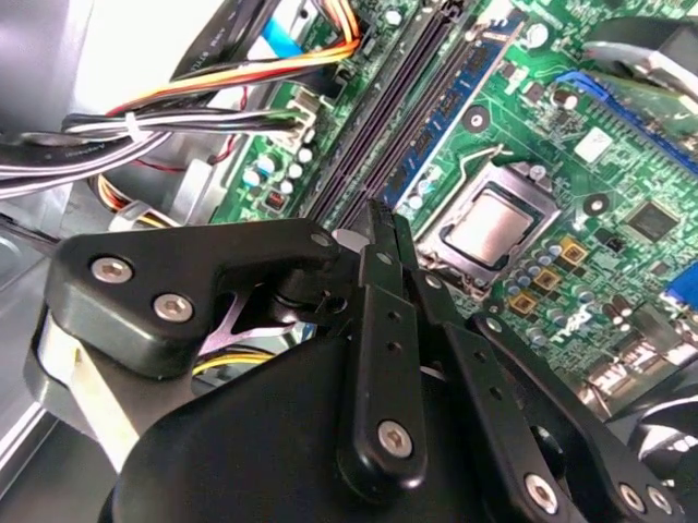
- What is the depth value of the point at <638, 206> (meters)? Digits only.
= 0.208
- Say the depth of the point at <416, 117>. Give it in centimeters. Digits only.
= 18.8
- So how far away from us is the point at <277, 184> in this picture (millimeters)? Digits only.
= 203
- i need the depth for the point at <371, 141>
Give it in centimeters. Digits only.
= 19.2
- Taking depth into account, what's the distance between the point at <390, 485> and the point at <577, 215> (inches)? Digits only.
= 7.6
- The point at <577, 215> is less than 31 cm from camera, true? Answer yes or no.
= yes
